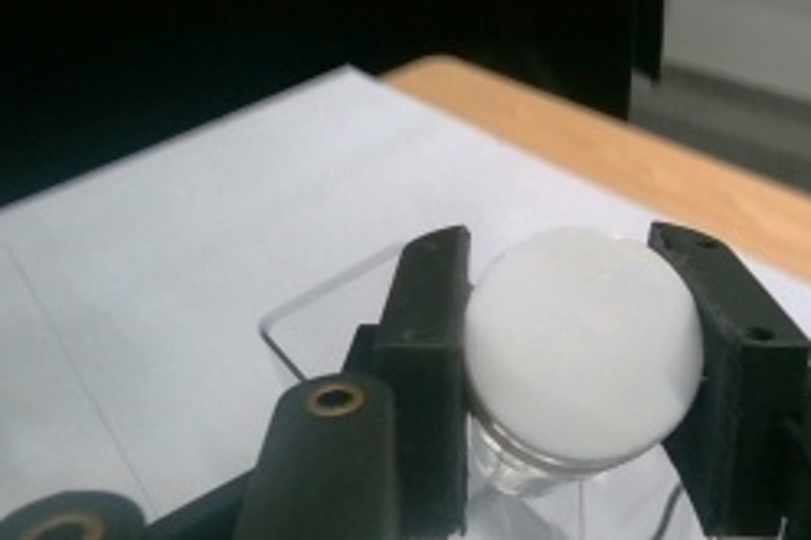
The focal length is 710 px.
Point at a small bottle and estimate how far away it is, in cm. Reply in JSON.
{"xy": [583, 345], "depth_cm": 8.4}
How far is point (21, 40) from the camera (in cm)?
85.5
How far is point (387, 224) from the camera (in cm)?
44.1
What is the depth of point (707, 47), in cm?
178.1
